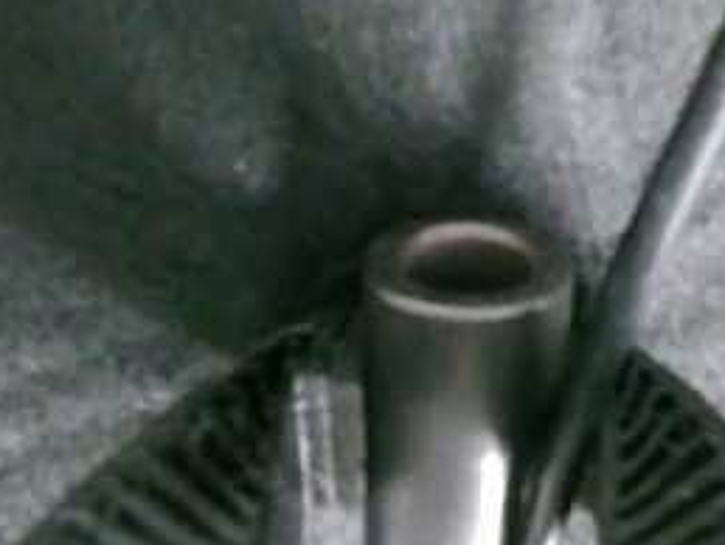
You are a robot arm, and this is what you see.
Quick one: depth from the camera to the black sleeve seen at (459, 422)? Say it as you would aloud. Eleven centimetres
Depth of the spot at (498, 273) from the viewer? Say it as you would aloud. Eleven centimetres
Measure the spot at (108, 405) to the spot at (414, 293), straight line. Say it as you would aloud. Four centimetres
